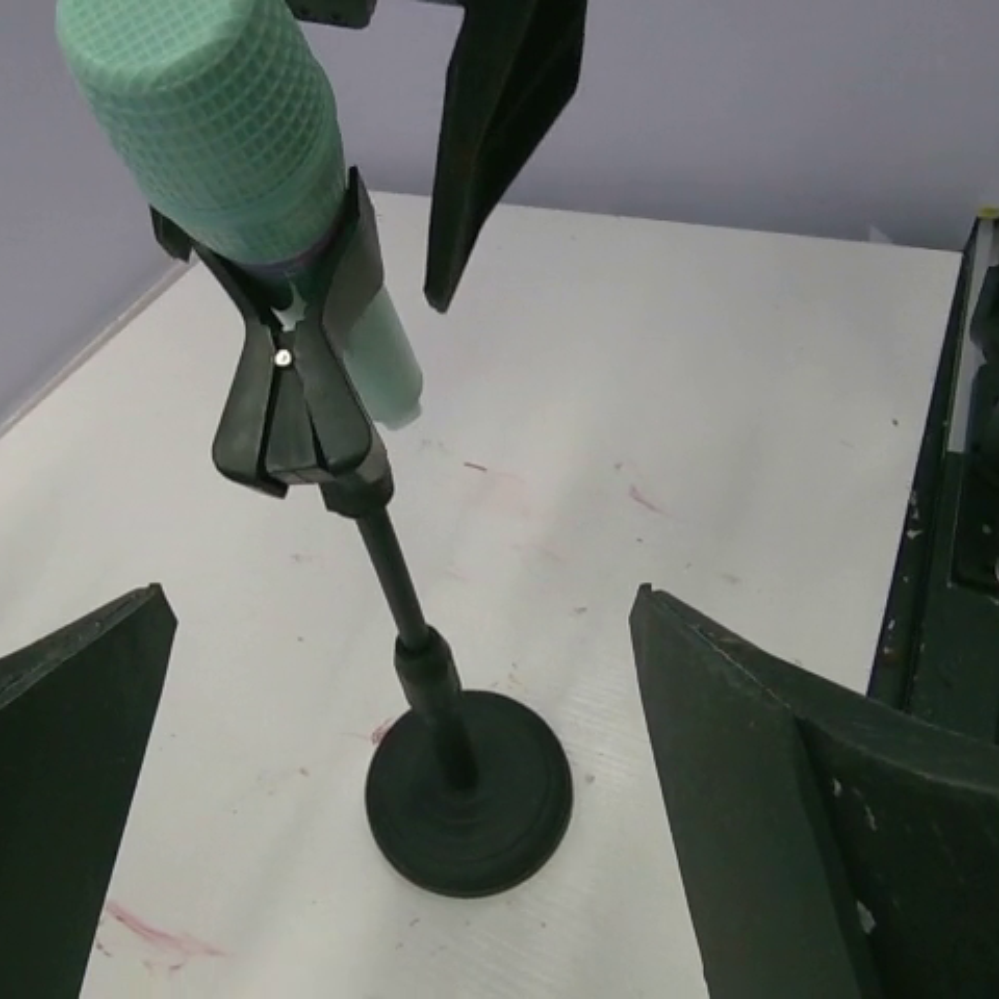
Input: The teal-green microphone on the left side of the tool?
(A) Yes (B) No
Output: (A) Yes
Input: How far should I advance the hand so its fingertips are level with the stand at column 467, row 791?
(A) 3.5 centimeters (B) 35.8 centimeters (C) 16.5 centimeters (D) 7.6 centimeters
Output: (D) 7.6 centimeters
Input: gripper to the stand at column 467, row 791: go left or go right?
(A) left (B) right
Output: (B) right
